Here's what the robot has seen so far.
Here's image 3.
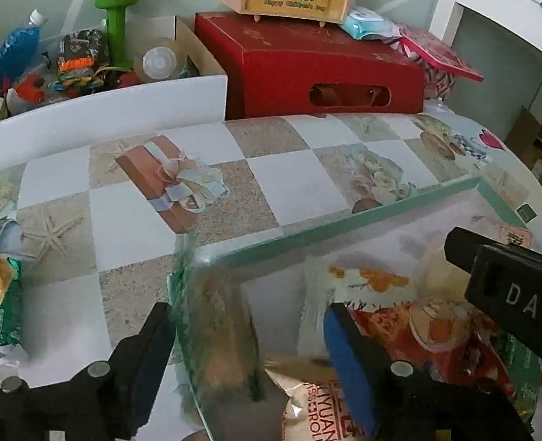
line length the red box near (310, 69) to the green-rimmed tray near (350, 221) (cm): 25.4
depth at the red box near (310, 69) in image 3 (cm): 35.9
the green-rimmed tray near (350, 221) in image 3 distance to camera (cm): 19.2
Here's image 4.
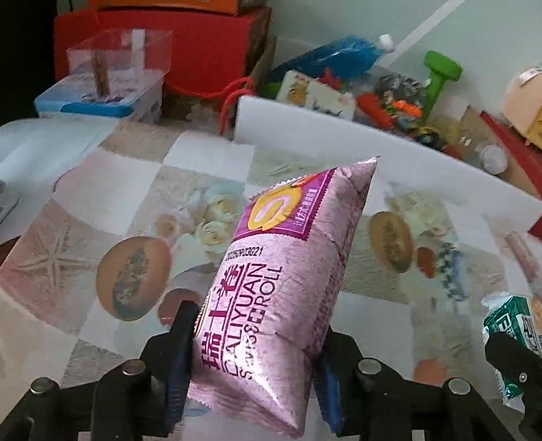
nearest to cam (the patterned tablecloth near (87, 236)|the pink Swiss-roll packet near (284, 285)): pink Swiss-roll packet
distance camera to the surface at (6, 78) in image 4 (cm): 26.8
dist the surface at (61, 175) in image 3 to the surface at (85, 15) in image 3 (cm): 38.8
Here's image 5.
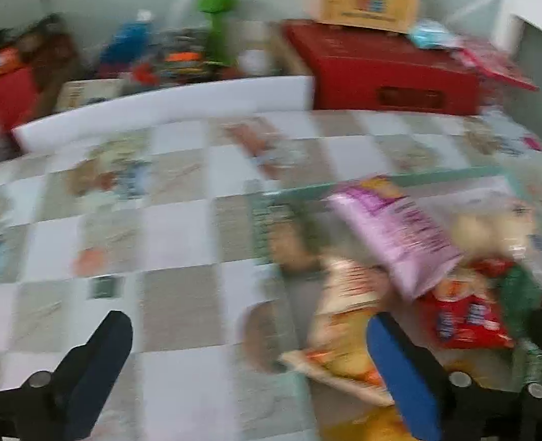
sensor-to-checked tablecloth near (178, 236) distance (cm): 24.9
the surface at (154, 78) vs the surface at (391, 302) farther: surface at (154, 78)
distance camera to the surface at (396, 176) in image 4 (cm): 29.2
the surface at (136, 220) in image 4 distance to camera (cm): 18.5
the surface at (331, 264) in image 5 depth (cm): 19.9
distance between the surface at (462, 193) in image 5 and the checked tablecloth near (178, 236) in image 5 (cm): 28.4
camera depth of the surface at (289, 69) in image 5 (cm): 44.6
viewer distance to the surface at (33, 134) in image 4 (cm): 23.6
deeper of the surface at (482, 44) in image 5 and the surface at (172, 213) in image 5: surface at (482, 44) in image 5
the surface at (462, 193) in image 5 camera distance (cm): 28.5
